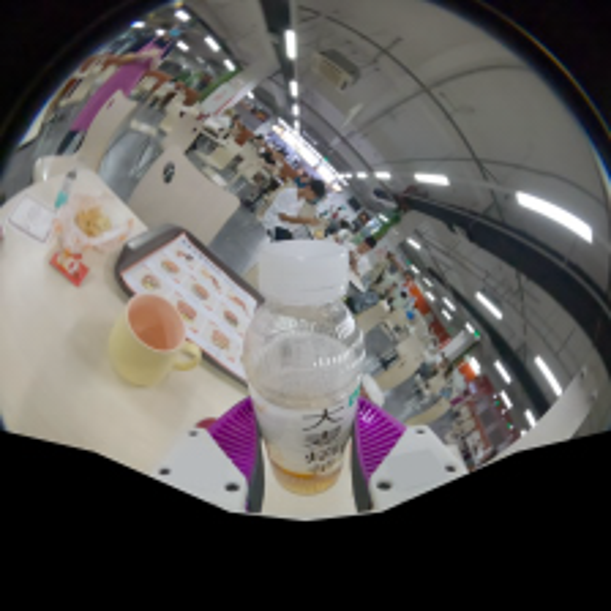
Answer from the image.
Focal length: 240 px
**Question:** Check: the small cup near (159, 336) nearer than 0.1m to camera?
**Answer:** No

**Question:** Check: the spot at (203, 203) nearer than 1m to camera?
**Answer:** Yes

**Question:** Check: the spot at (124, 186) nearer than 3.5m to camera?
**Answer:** Yes

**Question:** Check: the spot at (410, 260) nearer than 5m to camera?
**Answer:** No

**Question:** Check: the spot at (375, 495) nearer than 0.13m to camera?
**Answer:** Yes

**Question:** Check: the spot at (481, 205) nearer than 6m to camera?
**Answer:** Yes

